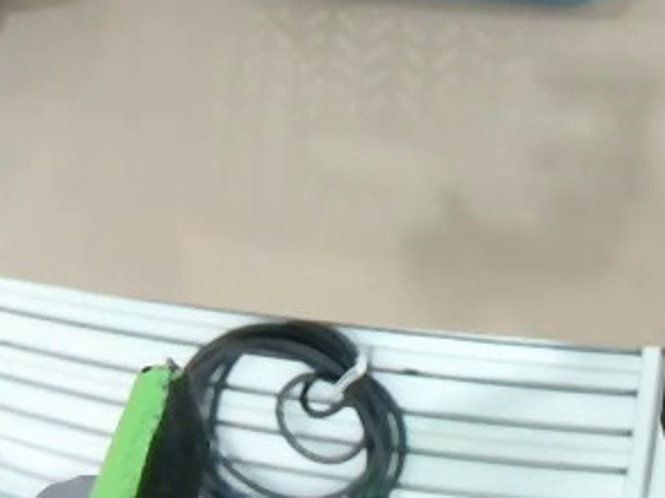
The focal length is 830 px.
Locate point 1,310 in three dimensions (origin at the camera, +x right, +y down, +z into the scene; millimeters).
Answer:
(-281, 56, 664)

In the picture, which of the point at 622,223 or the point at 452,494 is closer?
the point at 622,223

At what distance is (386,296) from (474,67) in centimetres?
12.4

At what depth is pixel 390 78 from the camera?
401 millimetres

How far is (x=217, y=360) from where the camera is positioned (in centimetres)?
60.5

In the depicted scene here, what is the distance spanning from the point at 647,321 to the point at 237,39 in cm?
25.3

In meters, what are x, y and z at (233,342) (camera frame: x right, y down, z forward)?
(-0.072, 0.068, 0.597)

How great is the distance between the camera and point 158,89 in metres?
0.436

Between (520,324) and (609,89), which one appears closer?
(609,89)

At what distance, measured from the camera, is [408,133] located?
1.323 ft

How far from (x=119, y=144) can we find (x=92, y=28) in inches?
2.63

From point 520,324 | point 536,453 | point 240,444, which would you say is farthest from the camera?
point 240,444

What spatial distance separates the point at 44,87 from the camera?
1.498ft

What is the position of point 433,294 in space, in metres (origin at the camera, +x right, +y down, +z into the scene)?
(0.050, 0.023, 0.415)

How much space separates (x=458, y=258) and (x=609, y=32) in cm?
13.3

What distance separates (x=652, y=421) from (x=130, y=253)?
14.20 inches

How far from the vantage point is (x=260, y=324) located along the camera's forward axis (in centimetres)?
59.4

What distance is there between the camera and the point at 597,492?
0.557m

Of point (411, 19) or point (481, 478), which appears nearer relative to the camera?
point (411, 19)

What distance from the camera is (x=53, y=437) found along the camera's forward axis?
67.6 centimetres

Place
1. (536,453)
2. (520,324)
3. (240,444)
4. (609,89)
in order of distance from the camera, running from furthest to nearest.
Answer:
(240,444)
(536,453)
(520,324)
(609,89)

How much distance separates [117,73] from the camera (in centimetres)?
44.2

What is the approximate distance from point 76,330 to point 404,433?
27.1 cm
